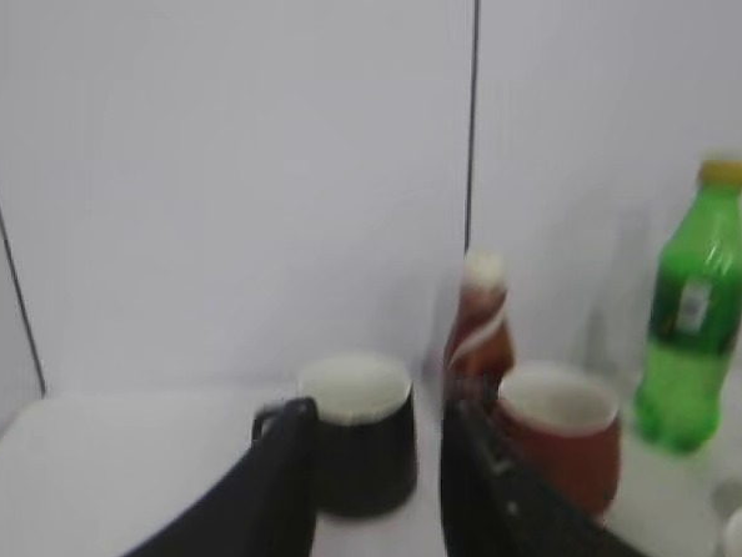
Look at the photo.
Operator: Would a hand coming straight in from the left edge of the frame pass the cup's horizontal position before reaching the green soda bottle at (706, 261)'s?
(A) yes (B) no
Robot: (A)
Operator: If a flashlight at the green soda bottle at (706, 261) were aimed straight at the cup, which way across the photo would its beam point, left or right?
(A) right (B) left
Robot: (B)
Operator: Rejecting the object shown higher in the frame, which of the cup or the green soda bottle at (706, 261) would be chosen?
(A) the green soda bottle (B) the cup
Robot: (B)
